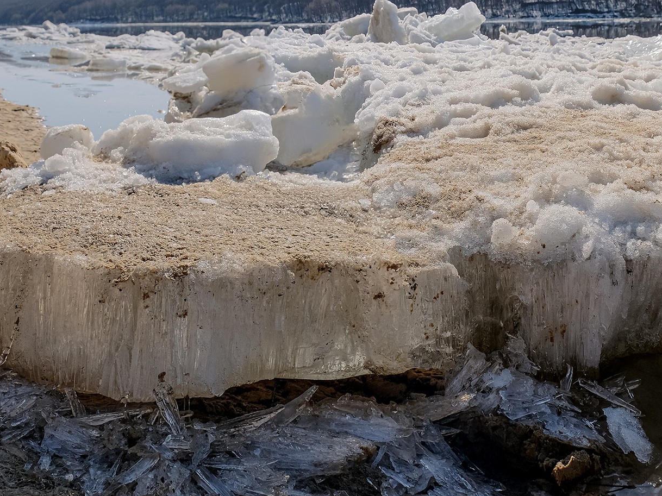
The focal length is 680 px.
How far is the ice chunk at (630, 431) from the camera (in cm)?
239.8
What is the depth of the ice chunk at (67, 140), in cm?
401.6
